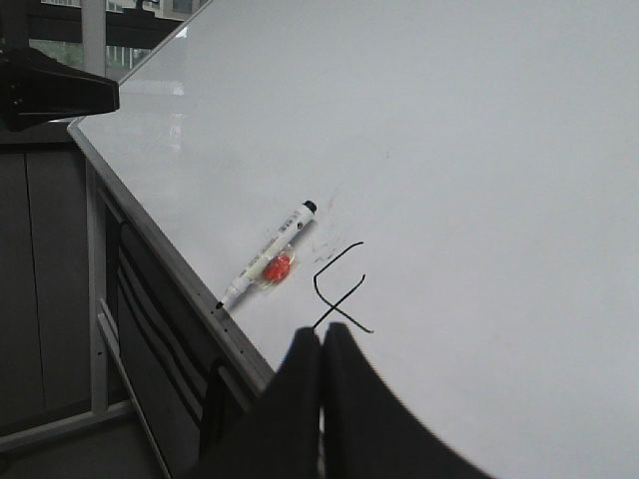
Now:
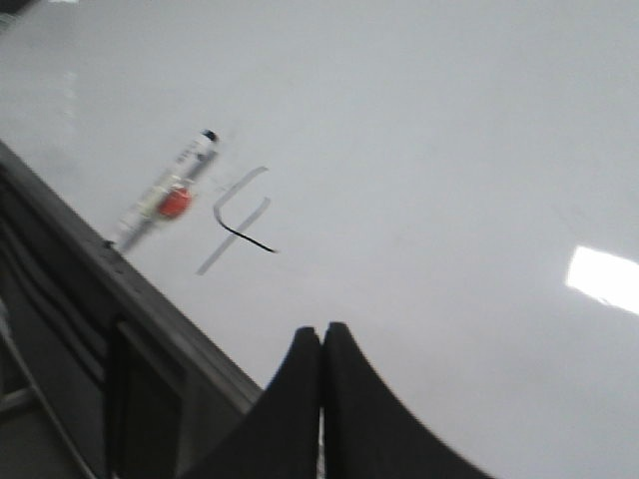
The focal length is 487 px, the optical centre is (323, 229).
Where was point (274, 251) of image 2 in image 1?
[368, 331]
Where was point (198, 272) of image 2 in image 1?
hidden
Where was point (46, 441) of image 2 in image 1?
[140, 451]
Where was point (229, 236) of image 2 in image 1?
[326, 308]
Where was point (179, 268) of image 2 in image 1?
[278, 335]
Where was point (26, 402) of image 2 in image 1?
[126, 415]
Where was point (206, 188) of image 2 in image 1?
[305, 256]
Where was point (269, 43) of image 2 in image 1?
[369, 114]
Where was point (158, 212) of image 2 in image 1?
[262, 277]
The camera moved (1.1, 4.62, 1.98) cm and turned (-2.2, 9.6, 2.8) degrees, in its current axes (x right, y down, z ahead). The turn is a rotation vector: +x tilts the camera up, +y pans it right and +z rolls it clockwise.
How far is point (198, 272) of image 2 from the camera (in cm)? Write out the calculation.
Match in image 1: hidden, so can't triangulate
Estimated depth: about 37.5 cm
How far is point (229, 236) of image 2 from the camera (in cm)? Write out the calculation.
Match in image 1: (326, 308)
Lens distortion: small
Without the rotation = (326, 308) rotated by (2.2, -9.6, -2.8) degrees = (247, 292)
Disparity in y = 292 - 236 = 56 px
Pixels from centre = 292 - 229 = 63 px
Depth = (focal length * move down - pixels from centre * move ahead) / disparity = (487 * 4.62 - 63 * 1.98) / 56 = (2249.94 - 124.74) / 56 = 2125.2 / 56 = 37.9 cm
